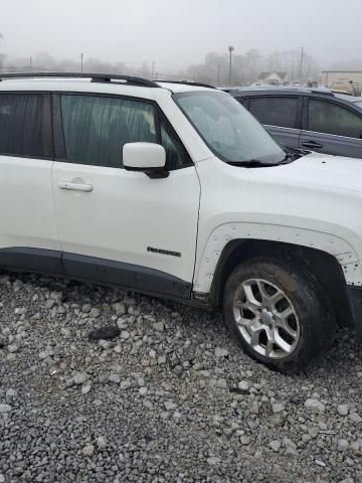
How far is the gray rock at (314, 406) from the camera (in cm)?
329.6
